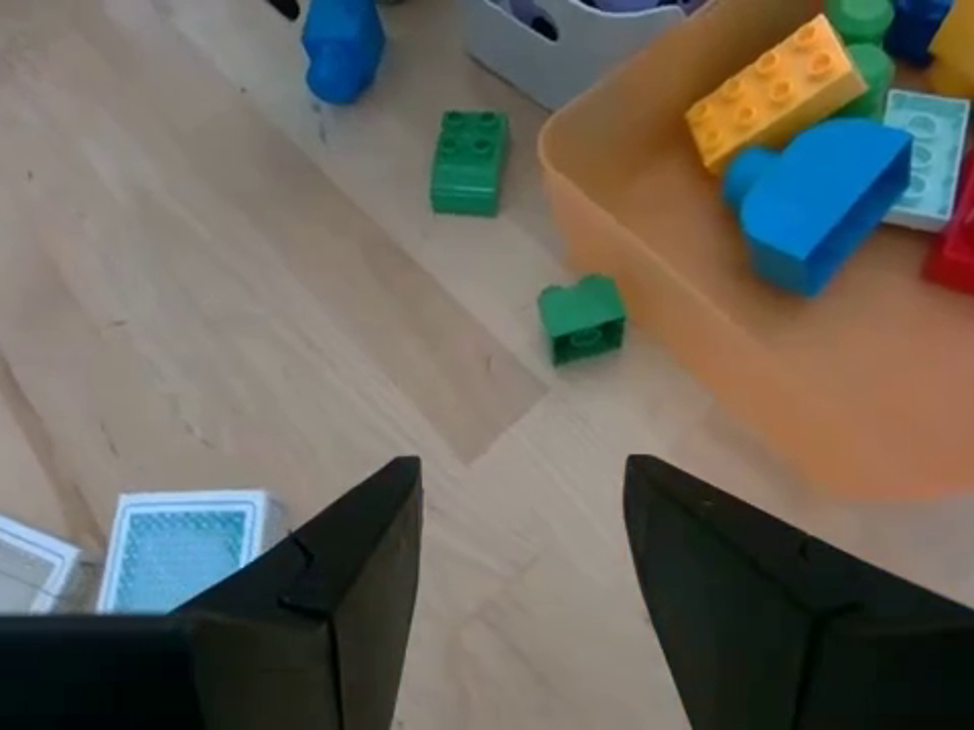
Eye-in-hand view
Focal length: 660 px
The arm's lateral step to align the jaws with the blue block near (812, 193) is 12.5 cm right.
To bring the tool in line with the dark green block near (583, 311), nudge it right.
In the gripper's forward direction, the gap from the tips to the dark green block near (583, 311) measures 15.1 cm.
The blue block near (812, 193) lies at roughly 25.0 cm from the camera.
